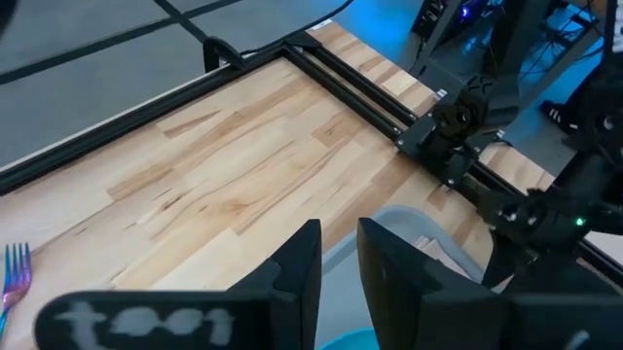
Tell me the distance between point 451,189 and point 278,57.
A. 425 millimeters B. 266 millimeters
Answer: A.
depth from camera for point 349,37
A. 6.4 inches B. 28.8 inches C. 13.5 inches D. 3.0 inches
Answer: B.
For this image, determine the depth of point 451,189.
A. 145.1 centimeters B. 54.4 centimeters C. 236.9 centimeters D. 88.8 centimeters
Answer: B.
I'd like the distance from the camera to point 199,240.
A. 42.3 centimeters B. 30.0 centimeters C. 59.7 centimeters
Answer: A.
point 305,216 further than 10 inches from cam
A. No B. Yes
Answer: B.
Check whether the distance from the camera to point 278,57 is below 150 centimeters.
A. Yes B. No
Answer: A.
